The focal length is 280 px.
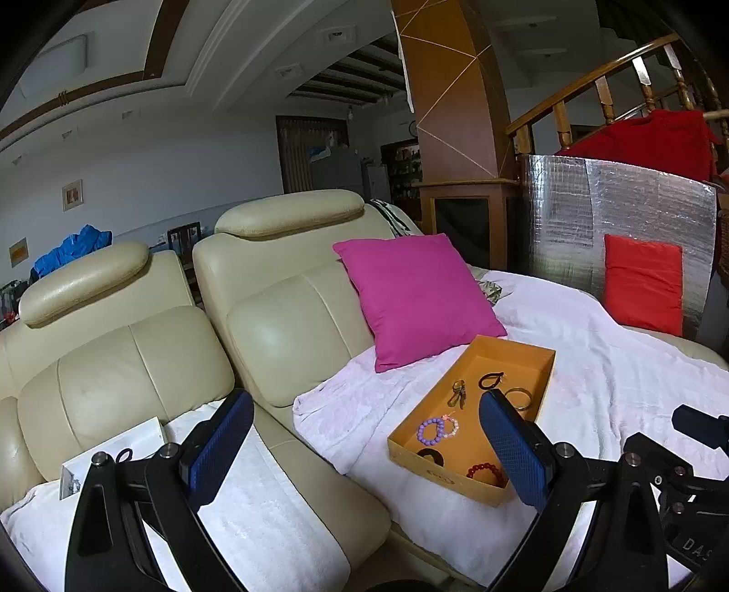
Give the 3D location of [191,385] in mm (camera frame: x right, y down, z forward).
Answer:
(-432, 177, 587)

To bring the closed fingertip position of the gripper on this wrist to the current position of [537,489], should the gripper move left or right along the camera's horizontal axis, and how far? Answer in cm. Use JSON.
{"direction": "right", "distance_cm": 5.5}

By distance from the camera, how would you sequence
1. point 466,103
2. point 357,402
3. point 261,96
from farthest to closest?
1. point 261,96
2. point 466,103
3. point 357,402

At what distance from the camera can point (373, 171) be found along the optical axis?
176.60 inches

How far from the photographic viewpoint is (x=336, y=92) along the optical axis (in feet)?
11.09

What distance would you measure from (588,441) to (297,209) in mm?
922

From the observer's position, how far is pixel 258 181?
369.7 cm

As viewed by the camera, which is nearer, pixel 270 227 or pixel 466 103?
pixel 270 227

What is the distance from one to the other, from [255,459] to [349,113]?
5.37 meters

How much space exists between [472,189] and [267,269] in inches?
34.20

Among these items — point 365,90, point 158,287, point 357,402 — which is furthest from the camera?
point 365,90

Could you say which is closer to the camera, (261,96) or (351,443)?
(351,443)

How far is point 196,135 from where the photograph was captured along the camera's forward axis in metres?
2.82

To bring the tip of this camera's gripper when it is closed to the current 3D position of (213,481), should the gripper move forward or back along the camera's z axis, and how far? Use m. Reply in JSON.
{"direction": "back", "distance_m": 0.056}

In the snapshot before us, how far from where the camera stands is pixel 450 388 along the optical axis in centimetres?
54.5

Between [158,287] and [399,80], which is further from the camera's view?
[399,80]

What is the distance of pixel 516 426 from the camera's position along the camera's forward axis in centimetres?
8.5

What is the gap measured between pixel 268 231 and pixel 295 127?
4253 mm

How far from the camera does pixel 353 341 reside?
0.71 m

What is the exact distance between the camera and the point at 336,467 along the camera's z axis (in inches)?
17.84

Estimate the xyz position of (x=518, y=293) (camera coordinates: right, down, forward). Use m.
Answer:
(0.506, -0.070, 0.826)

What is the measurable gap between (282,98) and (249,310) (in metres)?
4.21

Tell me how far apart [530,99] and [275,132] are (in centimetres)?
406.2

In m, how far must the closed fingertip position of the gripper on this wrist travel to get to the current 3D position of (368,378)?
0.53

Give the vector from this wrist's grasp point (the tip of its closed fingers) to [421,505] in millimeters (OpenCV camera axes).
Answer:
(89, 267, 233)

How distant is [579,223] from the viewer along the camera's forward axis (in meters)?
0.91

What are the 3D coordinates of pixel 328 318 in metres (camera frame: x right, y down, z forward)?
(-0.091, 0.010, 0.701)
